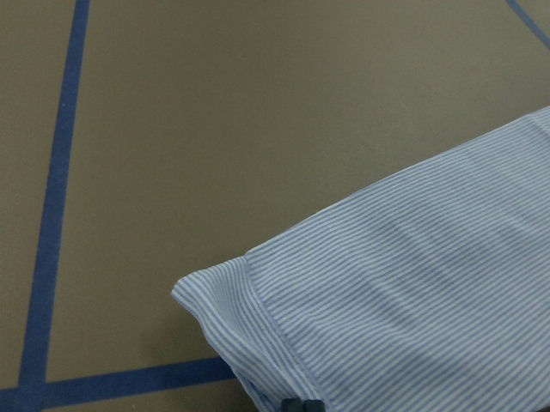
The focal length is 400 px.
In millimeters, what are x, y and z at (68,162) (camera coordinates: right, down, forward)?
(-112, -25, 215)

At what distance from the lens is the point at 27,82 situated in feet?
0.799

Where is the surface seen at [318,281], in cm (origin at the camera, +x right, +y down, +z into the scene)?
(2.1, 3.5, 19.3)

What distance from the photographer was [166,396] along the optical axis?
0.524 ft

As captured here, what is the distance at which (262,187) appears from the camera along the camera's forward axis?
0.225m

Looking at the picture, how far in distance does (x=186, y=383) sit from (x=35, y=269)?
0.282 ft

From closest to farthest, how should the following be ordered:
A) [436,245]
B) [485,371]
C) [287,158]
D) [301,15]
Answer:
[485,371]
[436,245]
[287,158]
[301,15]

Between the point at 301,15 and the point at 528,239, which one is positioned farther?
the point at 301,15

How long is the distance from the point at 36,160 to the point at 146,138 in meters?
0.058

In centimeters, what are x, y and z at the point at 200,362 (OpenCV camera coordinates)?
(-3.2, 6.5, 16.9)

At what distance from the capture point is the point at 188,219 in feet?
0.679

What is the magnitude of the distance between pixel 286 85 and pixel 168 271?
0.157m

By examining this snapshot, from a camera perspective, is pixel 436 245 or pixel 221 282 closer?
pixel 221 282

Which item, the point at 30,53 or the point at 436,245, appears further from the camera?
the point at 30,53

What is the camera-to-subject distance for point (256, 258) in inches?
7.72

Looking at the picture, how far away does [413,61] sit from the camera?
0.316 meters

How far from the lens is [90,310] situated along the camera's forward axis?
0.174m

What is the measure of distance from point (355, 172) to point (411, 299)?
0.082m

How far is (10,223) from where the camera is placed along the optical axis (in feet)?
0.627

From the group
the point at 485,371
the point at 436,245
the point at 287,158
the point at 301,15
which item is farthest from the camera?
the point at 301,15

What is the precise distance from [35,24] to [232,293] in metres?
0.242

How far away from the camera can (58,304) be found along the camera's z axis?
17.4 cm

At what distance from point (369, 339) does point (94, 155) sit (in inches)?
6.77
